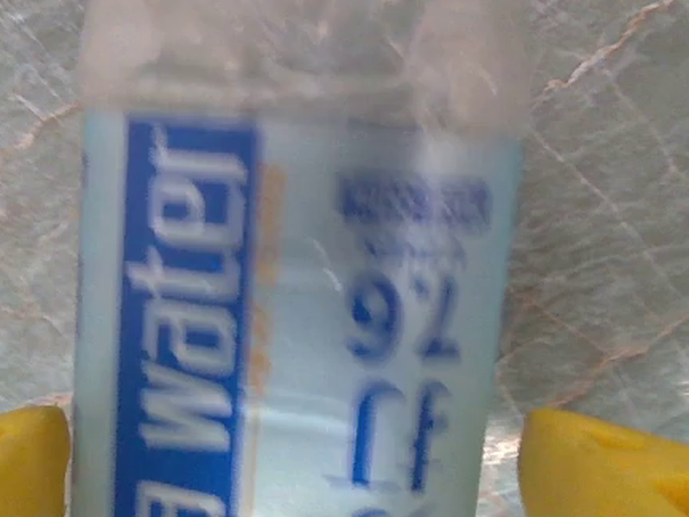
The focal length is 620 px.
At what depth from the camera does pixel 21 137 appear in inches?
5.12

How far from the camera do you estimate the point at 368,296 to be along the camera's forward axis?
0.077 metres

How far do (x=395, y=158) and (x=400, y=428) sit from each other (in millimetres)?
33

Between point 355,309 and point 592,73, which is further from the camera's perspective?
point 592,73

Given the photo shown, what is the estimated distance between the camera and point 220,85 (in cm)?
7.5

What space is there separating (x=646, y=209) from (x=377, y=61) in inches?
2.54

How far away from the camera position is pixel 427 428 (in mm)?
80

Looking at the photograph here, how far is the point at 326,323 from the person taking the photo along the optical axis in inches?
3.02

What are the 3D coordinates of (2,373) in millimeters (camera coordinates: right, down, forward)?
(-80, 27, 142)

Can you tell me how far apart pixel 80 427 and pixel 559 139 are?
3.64 inches

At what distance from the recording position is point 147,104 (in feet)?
0.245

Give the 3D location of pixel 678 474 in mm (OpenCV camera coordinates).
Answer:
(38, 25, 76)

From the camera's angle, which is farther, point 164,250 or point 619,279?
point 619,279

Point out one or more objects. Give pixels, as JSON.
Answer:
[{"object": "clear plastic bottle", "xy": [296, 290]}]

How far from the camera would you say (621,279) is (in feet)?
0.389

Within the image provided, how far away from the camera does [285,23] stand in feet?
0.254
